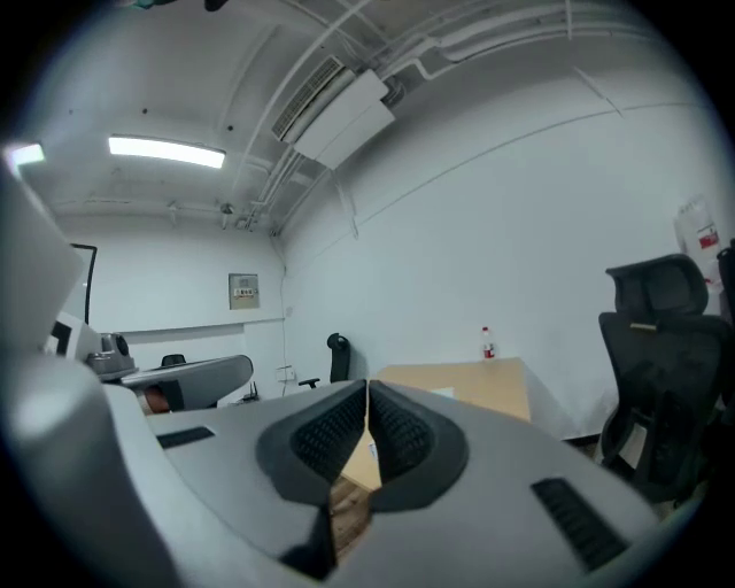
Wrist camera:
Question: Need depth of the table at (484, 391) from the camera. Measure in metres.
Answer: 0.65 m.

Question: Need depth of point (395, 221) from the camera. Measure in metres.
Answer: 1.43 m.

Question: Need depth of point (249, 277) from the camera. Measure in metres.
Answer: 2.42 m.

Question: Need depth of point (231, 298) from the camera. Measure in metres.
Answer: 2.16 m.

Question: Need depth of point (234, 317) from the camera. Measure in metres.
Answer: 2.15 m.

Question: Need depth of point (364, 230) from the camera. Measure in metres.
Answer: 1.65 m.

